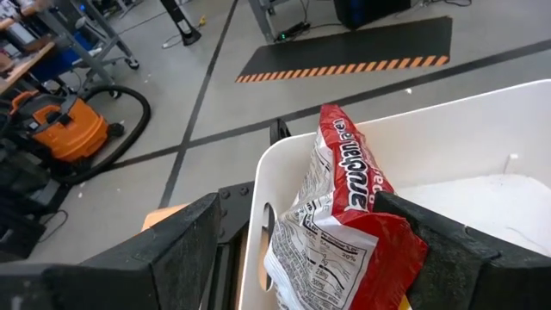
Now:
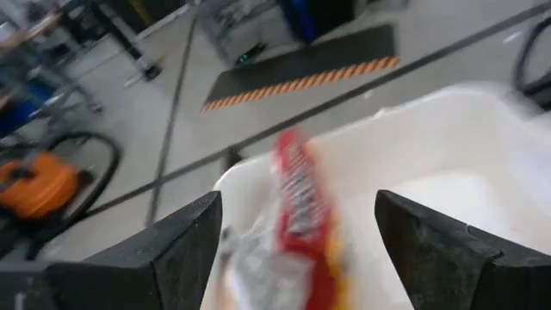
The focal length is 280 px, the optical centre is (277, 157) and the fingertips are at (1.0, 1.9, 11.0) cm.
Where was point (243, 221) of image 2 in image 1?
[281, 200]
